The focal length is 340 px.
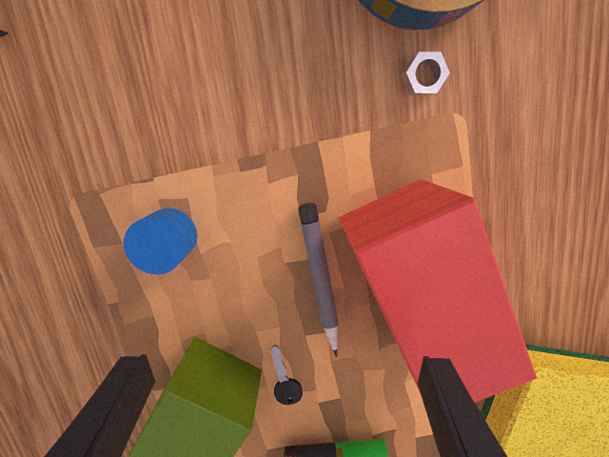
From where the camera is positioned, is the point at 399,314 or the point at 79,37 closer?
the point at 399,314

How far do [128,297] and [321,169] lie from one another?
5.62 inches

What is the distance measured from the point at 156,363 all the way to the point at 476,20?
0.904 ft

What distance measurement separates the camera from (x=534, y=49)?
179 mm

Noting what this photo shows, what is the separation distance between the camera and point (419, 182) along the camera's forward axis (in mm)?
189

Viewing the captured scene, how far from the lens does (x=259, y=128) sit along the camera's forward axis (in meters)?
0.19

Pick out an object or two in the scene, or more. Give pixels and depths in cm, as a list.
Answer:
- pen (320,271): 19.7 cm
- nut (437,73): 17.7 cm
- sponge (555,407): 20.3 cm
- block (441,285): 14.3 cm
- cylinder (160,241): 17.7 cm
- key (284,383): 22.6 cm

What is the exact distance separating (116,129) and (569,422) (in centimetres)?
31.6

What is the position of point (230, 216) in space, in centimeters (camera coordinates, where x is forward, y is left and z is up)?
(19.9, 4.3, 0.7)

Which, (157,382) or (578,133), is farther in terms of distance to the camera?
(157,382)

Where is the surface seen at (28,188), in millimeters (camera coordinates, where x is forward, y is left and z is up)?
(195, 159, 23)

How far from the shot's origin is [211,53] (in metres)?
0.18

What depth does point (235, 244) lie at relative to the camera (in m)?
0.20

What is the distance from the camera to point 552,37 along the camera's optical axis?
0.18 m

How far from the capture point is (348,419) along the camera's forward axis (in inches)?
9.37

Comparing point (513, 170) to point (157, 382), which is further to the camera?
point (157, 382)

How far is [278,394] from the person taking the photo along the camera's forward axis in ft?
0.75

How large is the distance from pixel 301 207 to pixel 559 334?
7.58 inches
